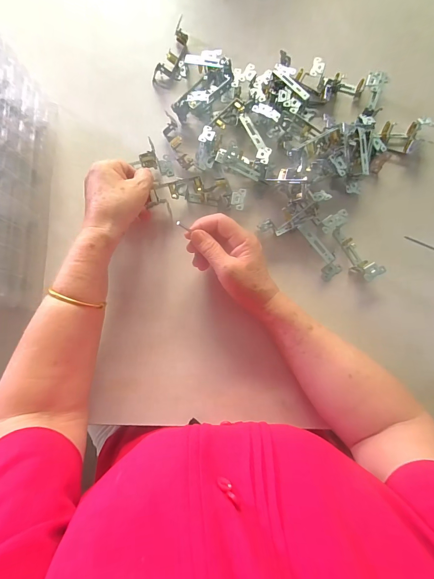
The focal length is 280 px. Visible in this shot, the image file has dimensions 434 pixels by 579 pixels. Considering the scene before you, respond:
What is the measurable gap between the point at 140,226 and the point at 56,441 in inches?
11.30

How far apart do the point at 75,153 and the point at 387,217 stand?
50.3 cm

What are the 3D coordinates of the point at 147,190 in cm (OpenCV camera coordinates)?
(-8.9, -12.7, 36.3)

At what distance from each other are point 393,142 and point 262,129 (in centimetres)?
21.3

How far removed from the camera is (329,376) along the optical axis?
33.7 centimetres

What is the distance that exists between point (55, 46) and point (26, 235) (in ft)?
1.098

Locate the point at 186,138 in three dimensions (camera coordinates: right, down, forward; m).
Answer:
(-0.049, -0.244, 0.457)

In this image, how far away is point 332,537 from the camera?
0.186 metres

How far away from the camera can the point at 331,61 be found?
18.01 inches

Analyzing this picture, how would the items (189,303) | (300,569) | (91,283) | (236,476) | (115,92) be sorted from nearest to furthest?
1. (300,569)
2. (236,476)
3. (91,283)
4. (189,303)
5. (115,92)

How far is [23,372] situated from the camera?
0.953 ft

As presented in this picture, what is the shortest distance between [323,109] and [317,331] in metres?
0.358

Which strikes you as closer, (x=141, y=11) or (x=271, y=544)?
(x=271, y=544)

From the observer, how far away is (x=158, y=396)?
0.395 metres

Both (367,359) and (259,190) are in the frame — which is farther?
(259,190)

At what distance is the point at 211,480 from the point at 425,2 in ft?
2.452

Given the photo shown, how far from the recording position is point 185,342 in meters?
0.408

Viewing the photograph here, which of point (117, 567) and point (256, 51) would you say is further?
point (256, 51)

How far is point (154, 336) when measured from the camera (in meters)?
0.412

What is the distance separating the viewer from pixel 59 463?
25.5 cm

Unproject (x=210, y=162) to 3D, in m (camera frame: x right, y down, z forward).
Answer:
(-0.010, -0.189, 0.420)

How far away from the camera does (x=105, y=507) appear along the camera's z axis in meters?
0.208

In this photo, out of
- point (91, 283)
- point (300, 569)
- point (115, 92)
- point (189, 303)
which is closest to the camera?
point (300, 569)
